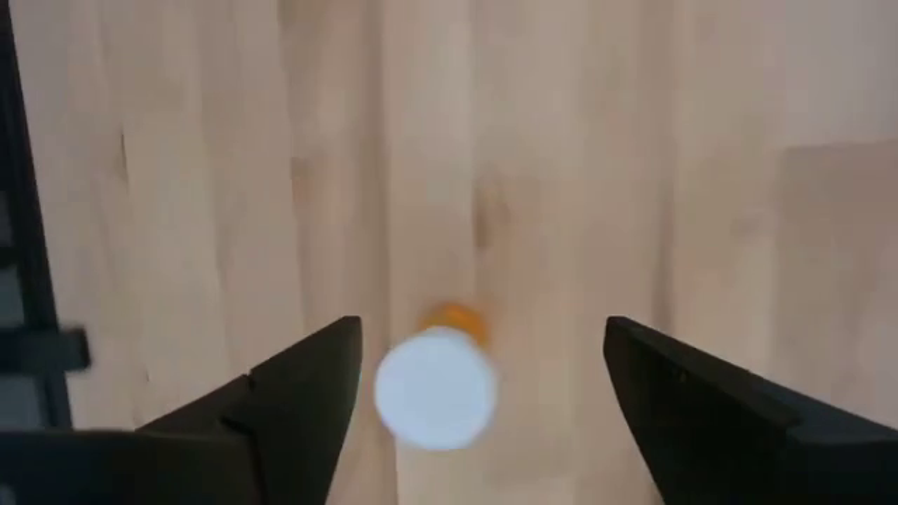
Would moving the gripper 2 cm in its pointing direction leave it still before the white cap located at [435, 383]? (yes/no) Yes
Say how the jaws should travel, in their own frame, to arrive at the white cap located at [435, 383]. Shift 1.5 cm to the left, 4.5 cm down and 4.2 cm forward.
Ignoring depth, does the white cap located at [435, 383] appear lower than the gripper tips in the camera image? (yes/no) Yes.
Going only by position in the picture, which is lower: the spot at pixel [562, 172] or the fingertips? The fingertips are lower in the picture.
